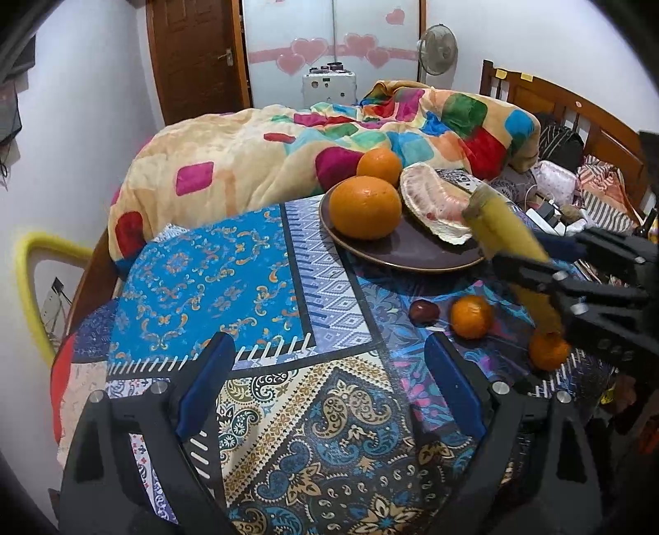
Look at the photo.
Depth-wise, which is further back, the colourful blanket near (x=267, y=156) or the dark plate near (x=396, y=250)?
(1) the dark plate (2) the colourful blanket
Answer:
(2) the colourful blanket
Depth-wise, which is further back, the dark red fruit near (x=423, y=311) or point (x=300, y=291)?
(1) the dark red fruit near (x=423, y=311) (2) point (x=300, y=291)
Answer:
(2) point (x=300, y=291)
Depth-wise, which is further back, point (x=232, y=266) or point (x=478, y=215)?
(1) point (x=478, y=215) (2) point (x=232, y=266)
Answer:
(2) point (x=232, y=266)
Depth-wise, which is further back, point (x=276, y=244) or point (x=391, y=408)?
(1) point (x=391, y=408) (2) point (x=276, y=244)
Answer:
(2) point (x=276, y=244)
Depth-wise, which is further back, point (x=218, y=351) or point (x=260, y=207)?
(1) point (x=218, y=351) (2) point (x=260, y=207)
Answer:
(2) point (x=260, y=207)
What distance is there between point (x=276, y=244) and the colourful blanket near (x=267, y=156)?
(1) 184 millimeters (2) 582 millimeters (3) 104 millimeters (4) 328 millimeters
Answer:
(4) 328 millimeters
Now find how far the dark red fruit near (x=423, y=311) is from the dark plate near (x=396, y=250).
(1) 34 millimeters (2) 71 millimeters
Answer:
(2) 71 millimeters
